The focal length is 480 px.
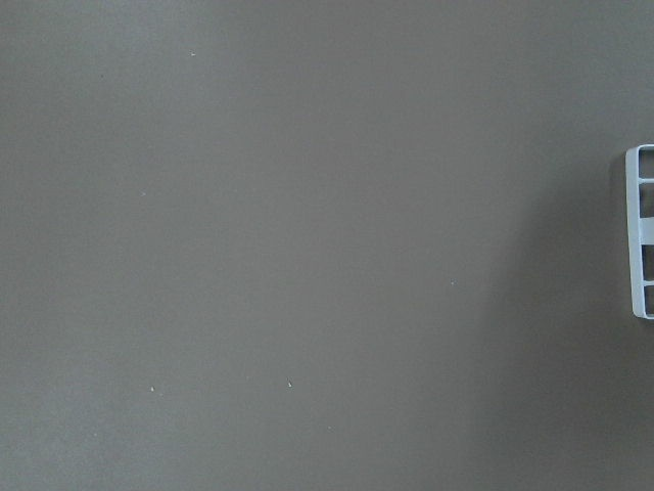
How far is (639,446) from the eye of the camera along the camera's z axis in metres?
0.369

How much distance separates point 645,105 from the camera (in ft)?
1.222

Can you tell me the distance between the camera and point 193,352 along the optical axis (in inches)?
14.87

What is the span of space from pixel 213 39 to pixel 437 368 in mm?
317

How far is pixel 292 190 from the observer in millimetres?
377

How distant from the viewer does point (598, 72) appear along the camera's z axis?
37.4cm

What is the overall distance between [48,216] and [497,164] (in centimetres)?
36.0

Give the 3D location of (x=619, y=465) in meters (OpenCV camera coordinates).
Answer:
(0.228, 0.170, 0.369)

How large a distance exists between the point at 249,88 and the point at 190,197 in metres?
0.099

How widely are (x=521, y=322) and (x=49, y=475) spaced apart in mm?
394

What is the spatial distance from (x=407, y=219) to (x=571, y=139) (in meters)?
0.143

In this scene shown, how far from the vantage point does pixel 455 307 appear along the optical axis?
37.3 centimetres

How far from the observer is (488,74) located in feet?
1.230

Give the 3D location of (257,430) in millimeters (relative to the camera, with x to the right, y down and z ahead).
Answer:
(-56, 144, 376)

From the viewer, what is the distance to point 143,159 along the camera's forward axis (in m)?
0.381

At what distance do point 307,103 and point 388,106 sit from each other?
2.55 inches

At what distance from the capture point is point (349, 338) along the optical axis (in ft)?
1.230

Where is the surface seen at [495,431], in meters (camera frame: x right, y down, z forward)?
(0.131, 0.143, 0.372)
